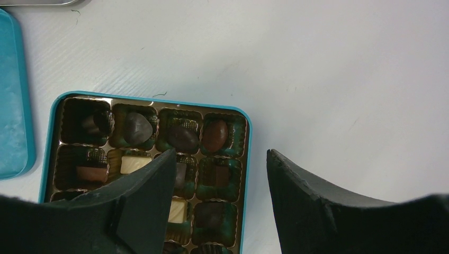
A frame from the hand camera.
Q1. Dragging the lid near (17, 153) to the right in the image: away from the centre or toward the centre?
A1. toward the centre

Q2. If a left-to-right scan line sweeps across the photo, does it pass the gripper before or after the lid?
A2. after

